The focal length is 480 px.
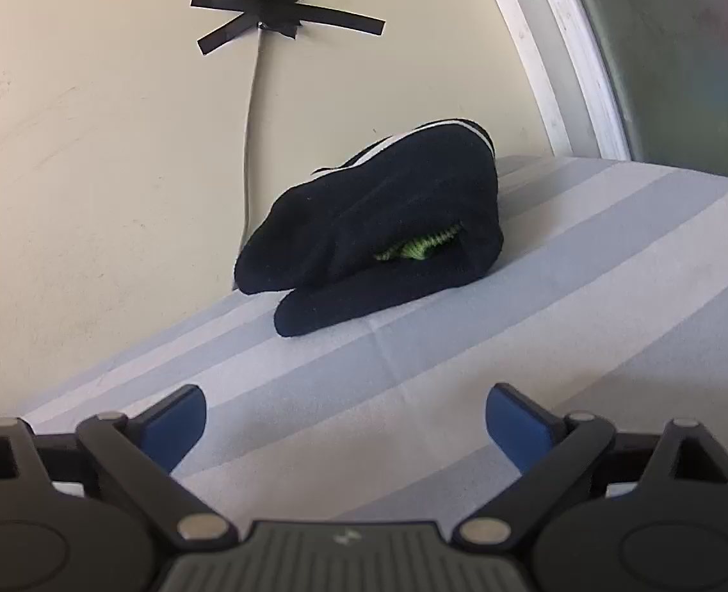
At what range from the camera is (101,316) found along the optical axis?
46.3cm

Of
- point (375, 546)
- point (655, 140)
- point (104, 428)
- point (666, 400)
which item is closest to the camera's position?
point (375, 546)

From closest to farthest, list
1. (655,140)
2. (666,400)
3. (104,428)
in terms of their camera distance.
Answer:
(104,428) < (666,400) < (655,140)

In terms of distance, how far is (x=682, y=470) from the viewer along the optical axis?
0.239ft

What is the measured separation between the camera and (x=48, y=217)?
0.42 meters

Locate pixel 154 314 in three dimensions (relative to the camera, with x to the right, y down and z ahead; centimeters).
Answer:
(-22.3, 2.0, 47.6)

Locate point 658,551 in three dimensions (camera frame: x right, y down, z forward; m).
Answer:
(0.039, 0.034, 0.047)

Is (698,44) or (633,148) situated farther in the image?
(633,148)

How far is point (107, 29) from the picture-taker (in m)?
0.38

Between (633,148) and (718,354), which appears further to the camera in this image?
(633,148)

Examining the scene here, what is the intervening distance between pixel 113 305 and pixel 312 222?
29.6cm

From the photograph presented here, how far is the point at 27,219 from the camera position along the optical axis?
1.354ft

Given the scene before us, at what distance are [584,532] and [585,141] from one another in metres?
0.54

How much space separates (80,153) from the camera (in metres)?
0.41

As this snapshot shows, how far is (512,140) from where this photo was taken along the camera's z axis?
1.647ft

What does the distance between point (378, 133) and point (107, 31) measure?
0.998 feet

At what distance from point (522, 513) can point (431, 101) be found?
47.4cm

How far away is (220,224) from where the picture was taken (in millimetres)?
464

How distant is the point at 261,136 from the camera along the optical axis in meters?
0.45

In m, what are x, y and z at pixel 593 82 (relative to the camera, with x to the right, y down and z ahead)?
(0.255, -0.234, 0.448)

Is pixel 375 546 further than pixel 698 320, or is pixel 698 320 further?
pixel 698 320

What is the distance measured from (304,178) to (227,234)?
96 mm

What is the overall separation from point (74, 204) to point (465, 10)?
0.46m
